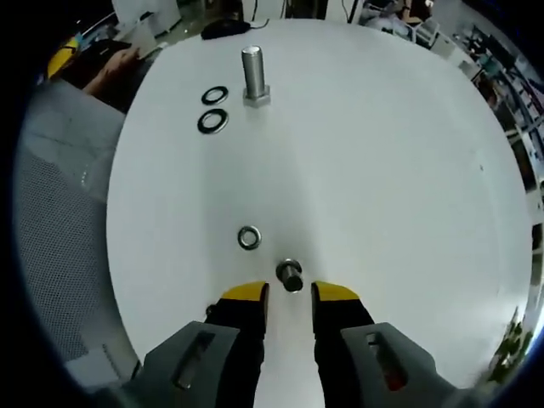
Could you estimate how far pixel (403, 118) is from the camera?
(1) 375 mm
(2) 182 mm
2
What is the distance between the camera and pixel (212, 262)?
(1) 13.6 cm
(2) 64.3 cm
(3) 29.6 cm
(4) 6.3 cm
1
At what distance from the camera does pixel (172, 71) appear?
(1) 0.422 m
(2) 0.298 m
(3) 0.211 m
3
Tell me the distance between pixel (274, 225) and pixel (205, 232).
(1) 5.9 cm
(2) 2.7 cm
1
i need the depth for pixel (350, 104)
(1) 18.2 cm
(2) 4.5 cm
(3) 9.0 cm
1
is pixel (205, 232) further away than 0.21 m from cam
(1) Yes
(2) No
2
